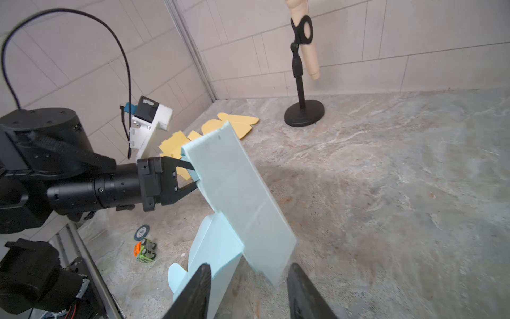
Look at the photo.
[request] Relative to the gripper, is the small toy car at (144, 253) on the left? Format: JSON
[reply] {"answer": true}
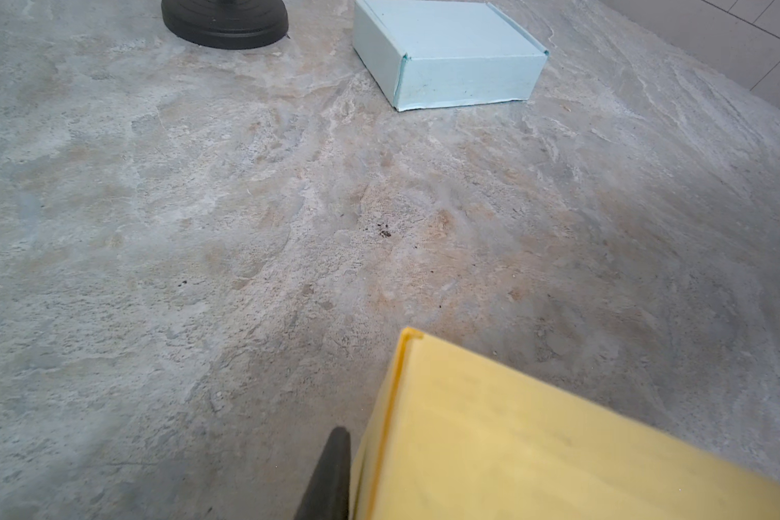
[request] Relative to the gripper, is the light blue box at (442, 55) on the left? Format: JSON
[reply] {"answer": false}
